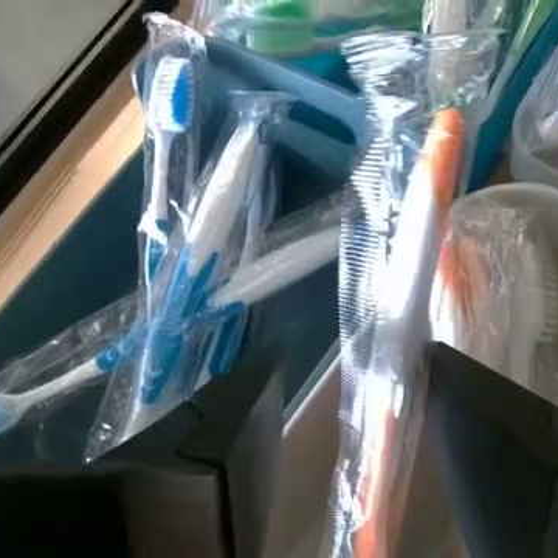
- What's the left-right separation from the fingertips to the blue bin at (81, 278)?
1. 108 mm right 2. 108 mm left
- 2.
- How far in front of the end effector tip, along its axis, is the blue bin at (81, 278)?
1. 210 mm 2. 107 mm
- 2.
